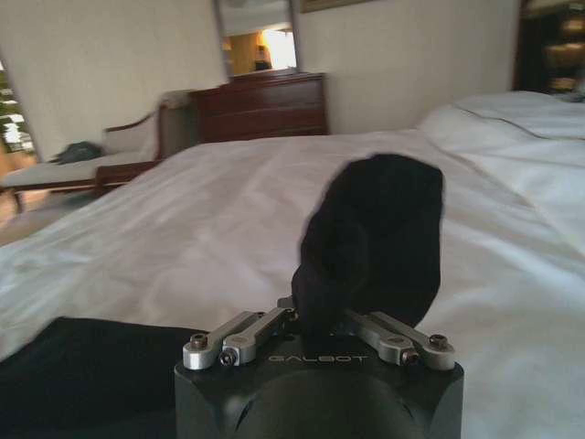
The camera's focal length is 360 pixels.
- greater camera distance (the cloth @ column 83, row 370, the surface at column 181, row 64): the surface at column 181, row 64
- sensor-to-surface at column 36, row 59 distance: 3.60 metres
- the surface at column 286, row 98 z-depth: 2.94 metres
- the surface at column 233, row 43 distance from lens: 3.24 metres
- lens-to-surface at column 286, row 116 distance: 2.99 metres
